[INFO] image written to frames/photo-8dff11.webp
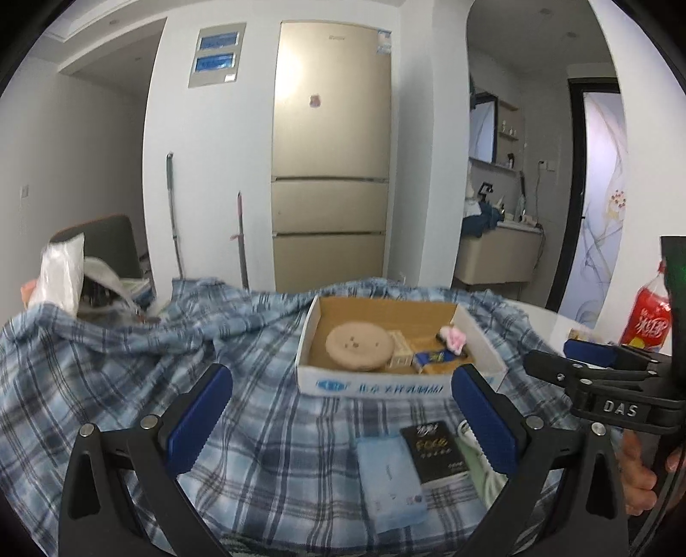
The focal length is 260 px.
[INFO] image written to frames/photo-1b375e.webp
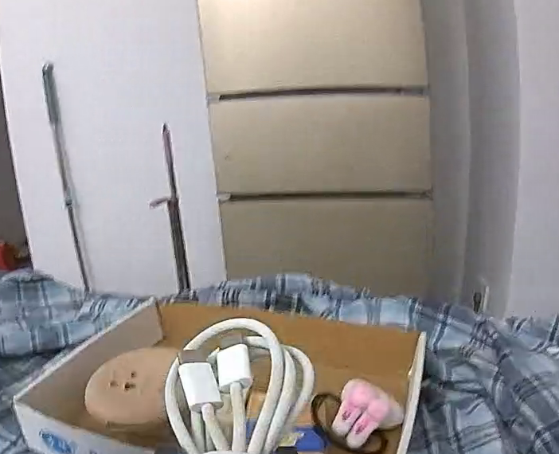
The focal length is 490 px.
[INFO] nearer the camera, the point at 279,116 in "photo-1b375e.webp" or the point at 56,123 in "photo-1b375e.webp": the point at 279,116 in "photo-1b375e.webp"
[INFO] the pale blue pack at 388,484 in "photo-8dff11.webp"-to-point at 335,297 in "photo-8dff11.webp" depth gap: 10 inches
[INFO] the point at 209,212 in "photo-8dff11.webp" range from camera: 57 inches
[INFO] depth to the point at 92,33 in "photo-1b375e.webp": 63 inches
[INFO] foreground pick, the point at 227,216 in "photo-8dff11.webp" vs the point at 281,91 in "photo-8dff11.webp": the point at 281,91 in "photo-8dff11.webp"
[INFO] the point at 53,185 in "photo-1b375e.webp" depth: 69 inches
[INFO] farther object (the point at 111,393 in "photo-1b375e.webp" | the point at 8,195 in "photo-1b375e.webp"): the point at 8,195 in "photo-1b375e.webp"
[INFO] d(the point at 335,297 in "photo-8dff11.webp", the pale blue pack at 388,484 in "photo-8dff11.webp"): 12 inches
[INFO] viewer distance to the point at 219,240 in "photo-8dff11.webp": 60 inches
